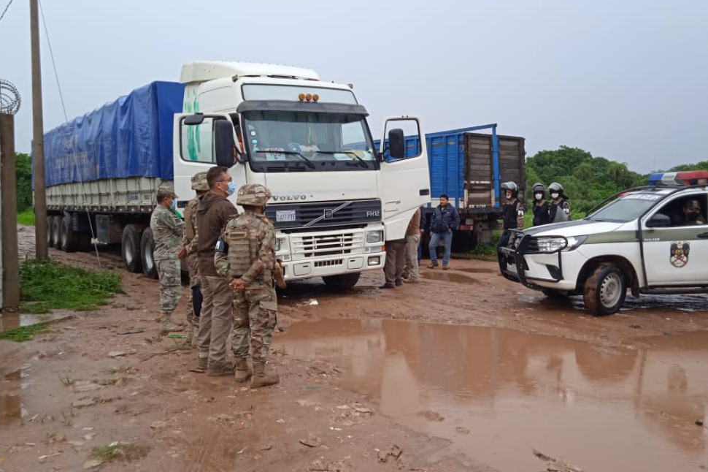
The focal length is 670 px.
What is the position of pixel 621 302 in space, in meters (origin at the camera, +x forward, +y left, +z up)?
(8.57, -3.47, -0.87)

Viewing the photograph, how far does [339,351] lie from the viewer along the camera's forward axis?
7108mm

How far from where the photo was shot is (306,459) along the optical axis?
13.7 feet

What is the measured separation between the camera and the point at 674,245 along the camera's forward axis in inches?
333

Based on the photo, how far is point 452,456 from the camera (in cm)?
422

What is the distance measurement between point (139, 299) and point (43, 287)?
1613mm

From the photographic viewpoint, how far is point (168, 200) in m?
8.48

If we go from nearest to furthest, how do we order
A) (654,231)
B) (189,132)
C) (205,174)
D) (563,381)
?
(563,381)
(205,174)
(654,231)
(189,132)

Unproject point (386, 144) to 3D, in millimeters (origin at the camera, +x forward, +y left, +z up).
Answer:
(10308, -503, 1415)

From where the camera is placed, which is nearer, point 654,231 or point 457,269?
point 654,231

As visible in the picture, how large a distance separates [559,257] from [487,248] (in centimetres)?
816

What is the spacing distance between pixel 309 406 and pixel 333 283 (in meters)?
6.06

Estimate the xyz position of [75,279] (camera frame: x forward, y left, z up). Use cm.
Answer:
(1139, 468, -73)

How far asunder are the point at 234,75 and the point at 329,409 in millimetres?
5922

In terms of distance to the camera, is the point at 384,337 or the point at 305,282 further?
the point at 305,282

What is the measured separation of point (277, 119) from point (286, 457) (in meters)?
5.93

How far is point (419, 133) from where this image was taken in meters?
10.4

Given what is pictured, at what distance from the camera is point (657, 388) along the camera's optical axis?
18.7 ft

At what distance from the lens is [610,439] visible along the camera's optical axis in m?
4.51

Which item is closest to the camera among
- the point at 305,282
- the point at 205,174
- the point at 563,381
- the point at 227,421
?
the point at 227,421

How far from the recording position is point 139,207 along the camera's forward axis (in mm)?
12286

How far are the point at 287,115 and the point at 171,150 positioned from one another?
3.04 meters
